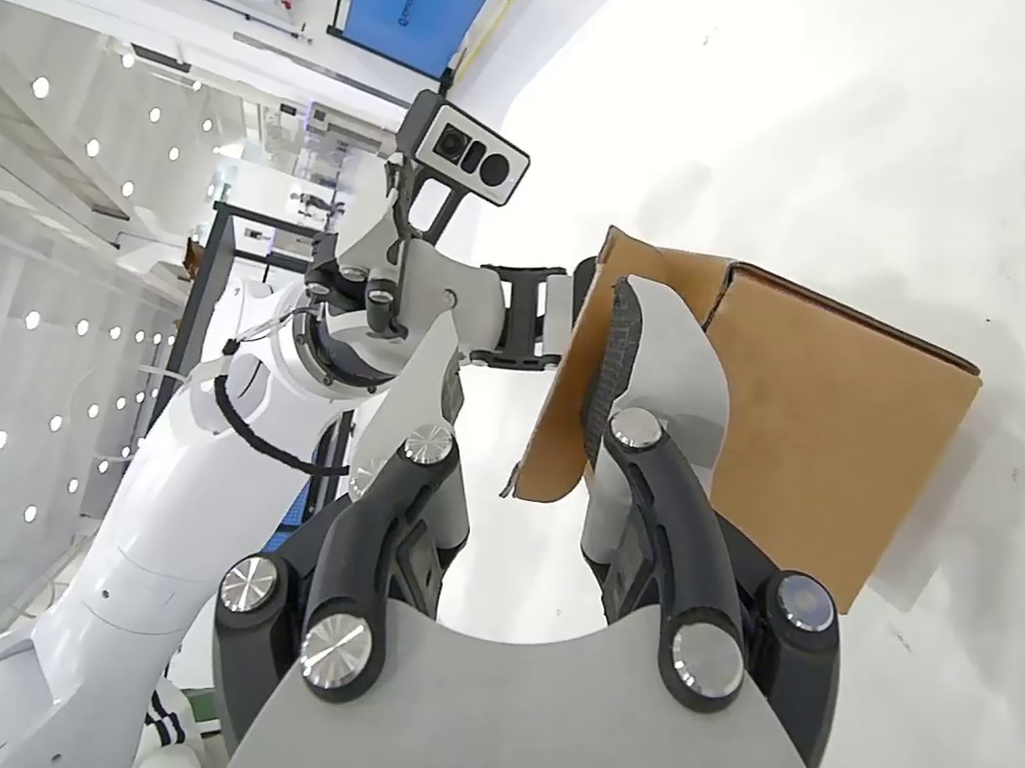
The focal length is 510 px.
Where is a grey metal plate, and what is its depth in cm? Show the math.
Position in the image: (509, 760)
Edge pixels: (244, 739), (786, 739)
Size in the image = 786 - 244 = 542 px
Actual size ≈ 5.7 cm
Distance = focal length × actual size / size in the image = 510 × 5.7 / 542 = 5.4 cm
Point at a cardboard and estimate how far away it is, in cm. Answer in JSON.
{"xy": [843, 407], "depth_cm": 12.1}
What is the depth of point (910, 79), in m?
0.188
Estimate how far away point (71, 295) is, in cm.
445.2
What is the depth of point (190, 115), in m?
4.496
